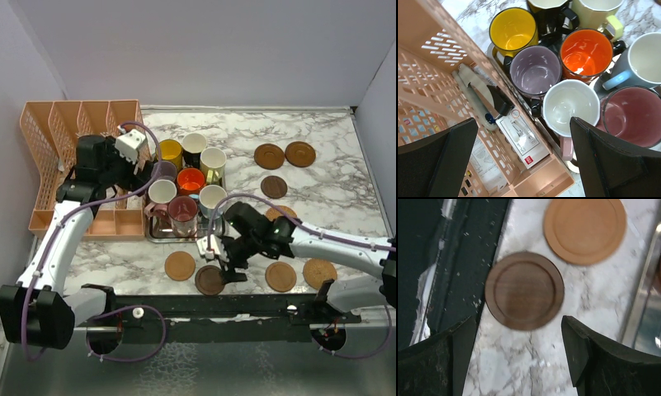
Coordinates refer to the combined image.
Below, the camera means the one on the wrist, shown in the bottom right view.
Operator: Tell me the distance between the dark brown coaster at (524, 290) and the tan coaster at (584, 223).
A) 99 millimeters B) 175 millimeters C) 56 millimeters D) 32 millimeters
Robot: A
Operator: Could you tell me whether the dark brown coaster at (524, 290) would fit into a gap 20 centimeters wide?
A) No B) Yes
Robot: B
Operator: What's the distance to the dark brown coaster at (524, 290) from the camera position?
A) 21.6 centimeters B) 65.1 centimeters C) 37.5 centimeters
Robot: A
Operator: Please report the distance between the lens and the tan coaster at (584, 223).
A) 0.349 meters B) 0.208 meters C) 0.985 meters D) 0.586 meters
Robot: B
